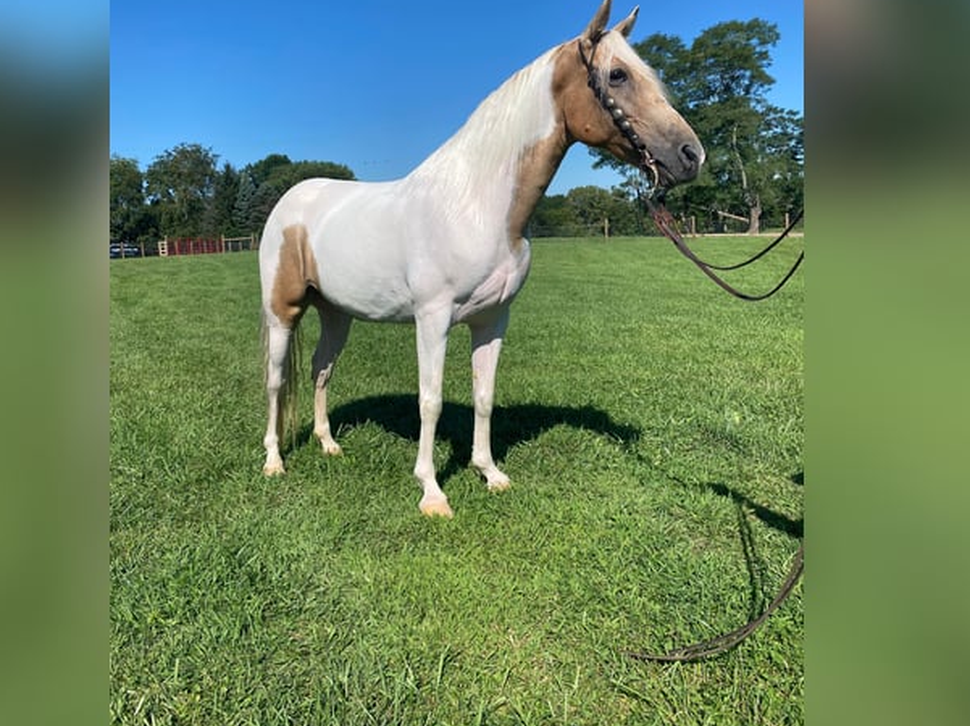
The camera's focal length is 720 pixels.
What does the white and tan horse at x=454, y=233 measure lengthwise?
2.25m end to end.
